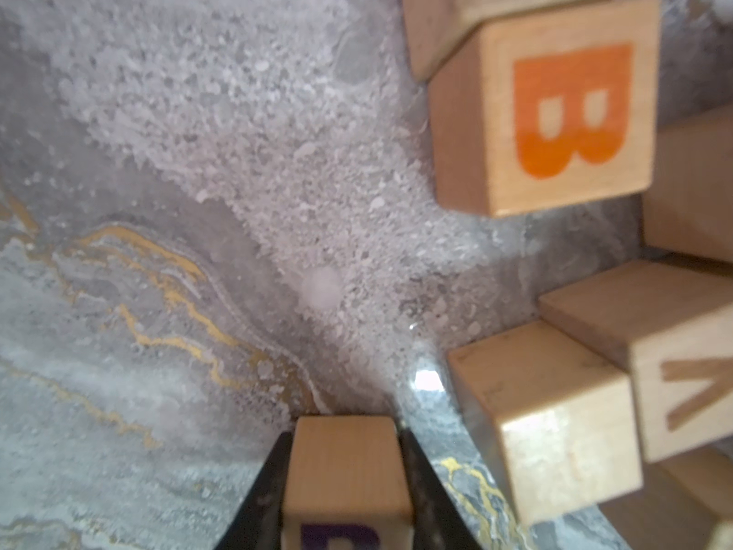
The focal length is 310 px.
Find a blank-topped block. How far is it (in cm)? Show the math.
Pixel: (346, 497)
Opposite edges: (286, 483), (407, 483)
Span in pixels = 407 - 286 = 121 px
Physical span: about 2.8 cm
Depth = focal length * physical span / span in pixels = 310 * 2.8 / 121 = 7.2 cm
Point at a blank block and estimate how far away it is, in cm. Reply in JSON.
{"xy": [703, 505], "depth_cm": 7.9}
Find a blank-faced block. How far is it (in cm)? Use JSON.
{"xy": [544, 398], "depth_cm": 6.5}
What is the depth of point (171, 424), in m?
0.09
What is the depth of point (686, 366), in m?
0.06
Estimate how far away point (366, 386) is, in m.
0.09
